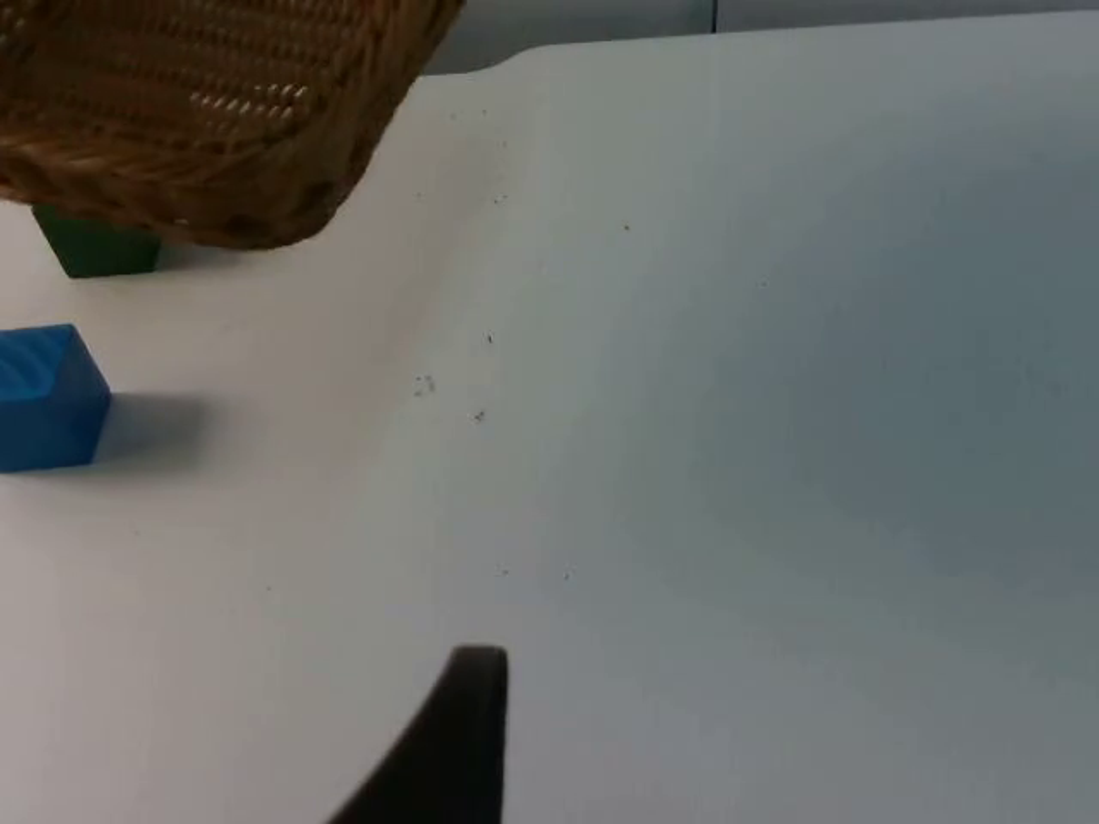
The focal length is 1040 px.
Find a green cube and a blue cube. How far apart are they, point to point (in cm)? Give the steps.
Green cube: pixel (95, 249), depth ≈ 60.3 cm
Blue cube: pixel (50, 395), depth ≈ 48.7 cm
Difference across the image ≈ 9.3 cm
Depth difference = 60.3 - 48.7 = 11.6 cm
Total distance = √(difference across the image² + depth difference²) = √(9.3² + 11.6²) = 14.9 cm
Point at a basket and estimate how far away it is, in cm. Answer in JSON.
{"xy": [208, 103], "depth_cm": 38.1}
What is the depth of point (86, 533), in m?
0.495
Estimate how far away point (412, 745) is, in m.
0.092
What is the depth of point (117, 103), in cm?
38.7
